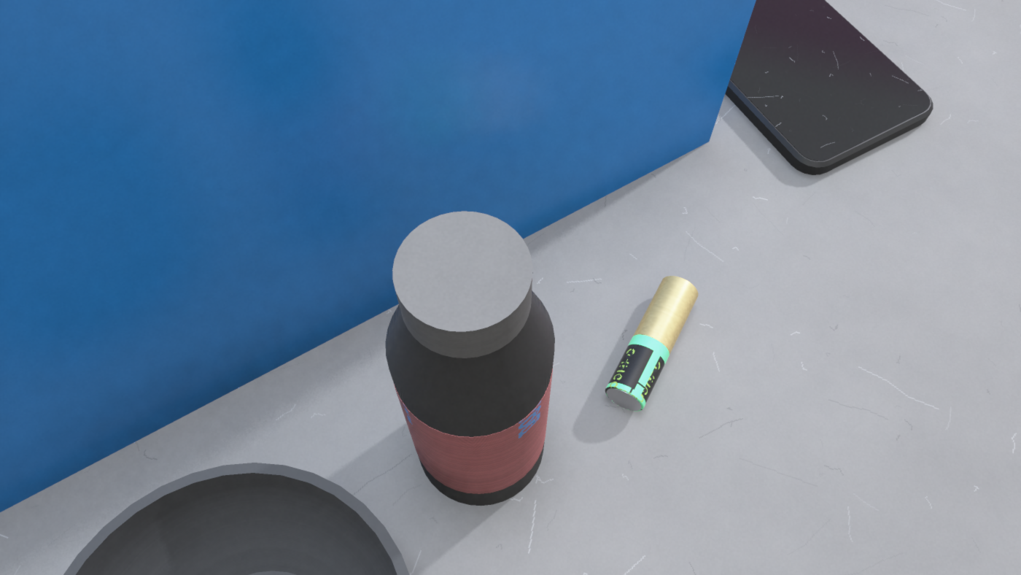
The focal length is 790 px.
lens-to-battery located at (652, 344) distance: 27 centimeters
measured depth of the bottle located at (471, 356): 17 centimeters
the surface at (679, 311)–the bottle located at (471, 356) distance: 13 centimeters
